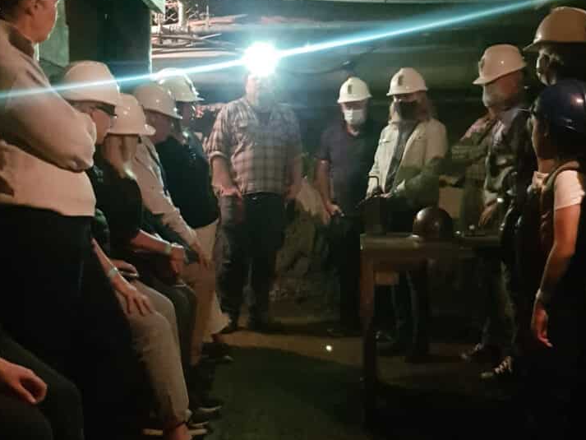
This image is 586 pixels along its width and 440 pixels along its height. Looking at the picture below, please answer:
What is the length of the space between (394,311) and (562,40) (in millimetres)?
3193

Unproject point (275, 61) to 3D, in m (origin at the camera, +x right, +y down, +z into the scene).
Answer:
(-0.19, -1.77, 8.68)

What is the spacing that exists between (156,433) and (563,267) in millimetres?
2272

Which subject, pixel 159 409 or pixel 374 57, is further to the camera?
pixel 374 57

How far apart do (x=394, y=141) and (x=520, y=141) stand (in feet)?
6.97

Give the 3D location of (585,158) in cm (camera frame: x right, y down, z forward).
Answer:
(119, -25, 318)

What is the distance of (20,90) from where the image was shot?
9.24ft

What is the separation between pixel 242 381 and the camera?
544cm

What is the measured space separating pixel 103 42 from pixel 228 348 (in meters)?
2.67

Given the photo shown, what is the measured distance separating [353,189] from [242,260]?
1.23 meters

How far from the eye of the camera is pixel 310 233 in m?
9.27

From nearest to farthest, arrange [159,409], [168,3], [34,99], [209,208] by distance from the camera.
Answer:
[34,99]
[159,409]
[209,208]
[168,3]

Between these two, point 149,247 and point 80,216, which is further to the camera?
point 149,247

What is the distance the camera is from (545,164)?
11.1 feet

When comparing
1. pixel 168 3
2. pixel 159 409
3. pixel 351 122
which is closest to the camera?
pixel 159 409

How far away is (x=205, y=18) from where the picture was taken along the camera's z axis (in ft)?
28.8

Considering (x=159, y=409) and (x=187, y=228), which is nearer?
(x=159, y=409)

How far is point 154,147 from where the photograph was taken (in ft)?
16.8

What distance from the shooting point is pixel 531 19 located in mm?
8020

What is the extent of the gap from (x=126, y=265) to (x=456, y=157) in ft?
9.39

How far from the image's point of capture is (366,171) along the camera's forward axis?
7.29 meters

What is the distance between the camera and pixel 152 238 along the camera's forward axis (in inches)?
176

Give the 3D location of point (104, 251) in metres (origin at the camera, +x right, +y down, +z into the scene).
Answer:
(-0.90, 0.15, 3.76)
